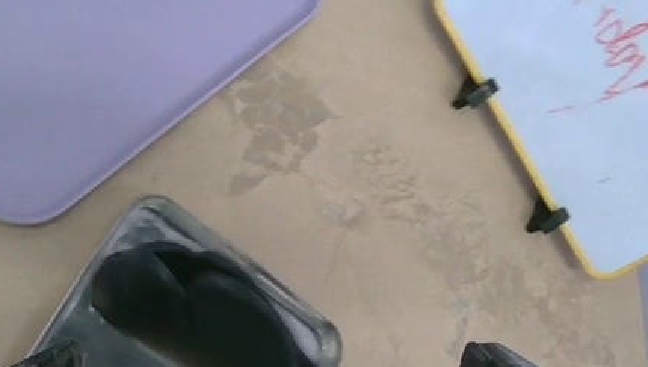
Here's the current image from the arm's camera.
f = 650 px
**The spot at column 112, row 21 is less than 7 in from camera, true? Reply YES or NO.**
NO

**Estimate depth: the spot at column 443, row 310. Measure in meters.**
Roughly 0.543 m

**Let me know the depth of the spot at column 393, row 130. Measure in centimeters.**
Roughly 54.7 cm

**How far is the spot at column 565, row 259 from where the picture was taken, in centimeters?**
Roughly 68.2 cm

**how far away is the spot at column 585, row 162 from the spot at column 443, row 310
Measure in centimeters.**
Roughly 21.0 cm

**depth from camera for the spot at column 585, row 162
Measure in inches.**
Roughly 24.5 in

